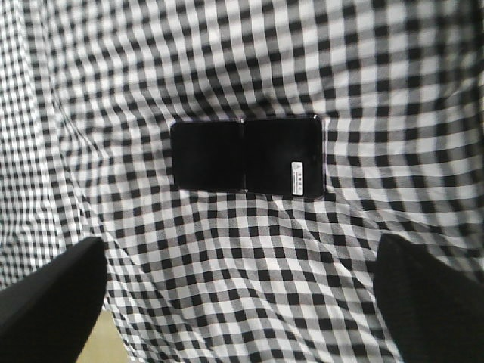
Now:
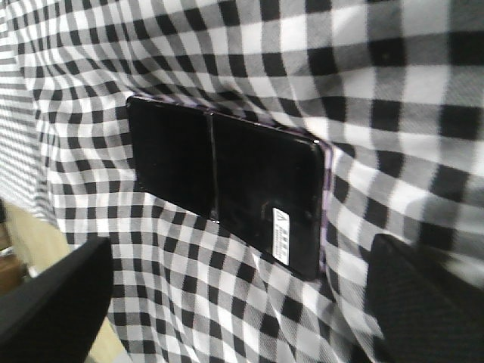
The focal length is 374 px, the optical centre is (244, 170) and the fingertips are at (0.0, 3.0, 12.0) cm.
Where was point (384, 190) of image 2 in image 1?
[356, 126]
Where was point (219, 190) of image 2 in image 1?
[247, 168]
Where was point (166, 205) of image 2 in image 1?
[200, 195]
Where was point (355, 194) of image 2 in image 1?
[342, 134]
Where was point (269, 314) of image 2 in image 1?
[295, 228]
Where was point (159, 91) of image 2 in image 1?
[204, 113]
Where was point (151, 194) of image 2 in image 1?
[187, 190]
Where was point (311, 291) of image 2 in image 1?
[319, 203]
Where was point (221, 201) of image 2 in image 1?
[250, 174]
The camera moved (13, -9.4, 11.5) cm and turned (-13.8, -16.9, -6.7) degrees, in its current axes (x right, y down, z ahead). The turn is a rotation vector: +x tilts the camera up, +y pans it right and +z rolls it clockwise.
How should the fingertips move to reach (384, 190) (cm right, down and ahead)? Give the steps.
Match in image 1: (356, 126)
Lens distortion: small
With the camera's turn undone = (356, 126) rotated by (13.8, 16.9, 6.7) degrees = (516, 39)
Parallax in y = 39 - 190 = -151 px
Pixels from centre = 39 - 170 = -131 px
Depth = (focal length · move down - pixels from centre · move ahead) / parallax = (374 · (-9.4) - (-131) · 11.5) / (-151) = (-3515.6 - (-1506.5)) / (-151) = -2009.1 / (-151) = 13.3 cm
Right of the camera = (x - centre x) · depth / focal length = (384 - 244) · 13.3 / 374 = 5.0 cm
Down from the camera = (y - centre y) · depth / focal length = (190 - 170) · 13.3 / 374 = 0.7 cm
From the fingertips = (right, down, depth) - fingertips = (5.0, 0.7, 13.3) - (0.0, 3.0, 12.0) = (5.0, -2.3, 1.3) cm
Between the fingers? no
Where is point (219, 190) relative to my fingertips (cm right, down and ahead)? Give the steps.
Match in image 1: (247, 168)
Lens distortion: small
With the camera's turn undone = (247, 168) rotated by (13.8, 16.9, 6.7) degrees = (369, 80)
Parallax in x = 369 - 219 = 150 px
Pixels from centre = 369 - 244 = 125 px
Depth = (focal length · move right - pixels from centre · move ahead) / parallax = (374 · 13 - 125 · 11.5) / 150 = (4862 - 1437.5) / 150 = 3424.5 / 150 = 22.8 cm
Right of the camera = (x - centre x) · depth / focal length = (219 - 244) · 22.8 / 374 = -1.5 cm
Down from the camera = (y - centre y) · depth / focal length = (190 - 170) · 22.8 / 374 = 1.2 cm
From the fingertips = (right, down, depth) - fingertips = (-1.5, 1.2, 22.8) - (0.0, 3.0, 12.0) = (-1.5, -1.8, 10.8) cm
Between the fingers? no
